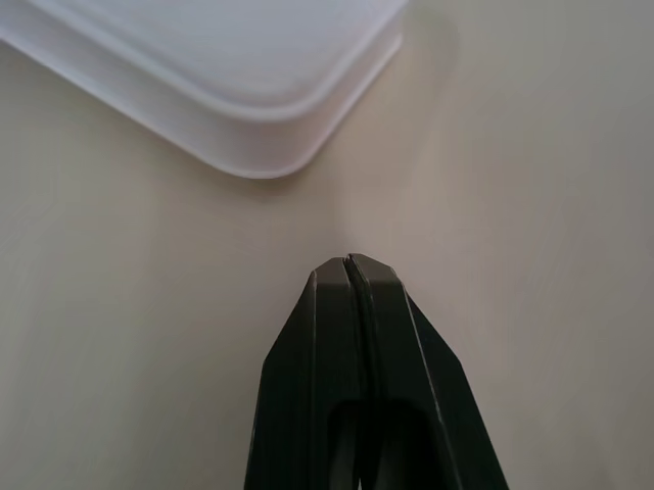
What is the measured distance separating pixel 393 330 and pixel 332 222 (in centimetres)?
5.3

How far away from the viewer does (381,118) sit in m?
0.129

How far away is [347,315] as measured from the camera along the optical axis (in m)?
0.067

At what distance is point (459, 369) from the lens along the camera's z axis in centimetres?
6.1

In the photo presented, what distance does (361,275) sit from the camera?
0.077 metres

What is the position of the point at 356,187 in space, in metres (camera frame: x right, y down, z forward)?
(0.010, -0.017, 0.117)

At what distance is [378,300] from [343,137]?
0.070 meters

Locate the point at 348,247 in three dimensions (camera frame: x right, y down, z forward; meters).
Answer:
(0.007, 0.001, 0.109)

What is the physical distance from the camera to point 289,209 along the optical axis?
113 millimetres

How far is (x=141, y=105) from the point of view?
10.5 centimetres

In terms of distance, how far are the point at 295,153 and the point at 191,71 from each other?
3.2 centimetres

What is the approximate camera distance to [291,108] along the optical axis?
9.5 centimetres

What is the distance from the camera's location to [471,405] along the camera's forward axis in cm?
5.7

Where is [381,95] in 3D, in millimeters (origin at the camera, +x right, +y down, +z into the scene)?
(20, -49, 133)

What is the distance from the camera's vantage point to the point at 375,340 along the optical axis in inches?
2.46
